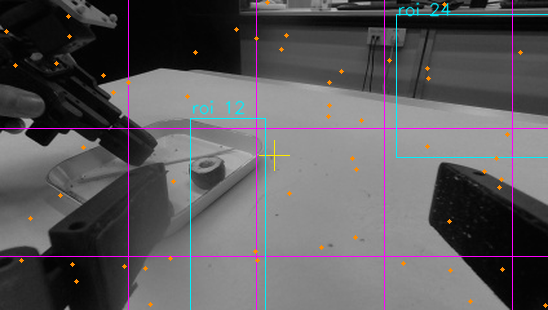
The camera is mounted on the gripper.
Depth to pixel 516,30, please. 43.2 inches
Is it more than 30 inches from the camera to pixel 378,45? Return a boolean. true
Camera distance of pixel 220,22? 54.8 inches
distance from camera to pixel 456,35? 47.3 inches
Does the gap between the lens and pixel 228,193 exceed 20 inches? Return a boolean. false
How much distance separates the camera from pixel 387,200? 8.6 inches
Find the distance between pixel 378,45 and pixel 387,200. 53.5 inches
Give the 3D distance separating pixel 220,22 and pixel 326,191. 54.5 inches
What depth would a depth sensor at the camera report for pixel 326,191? 9.2 inches
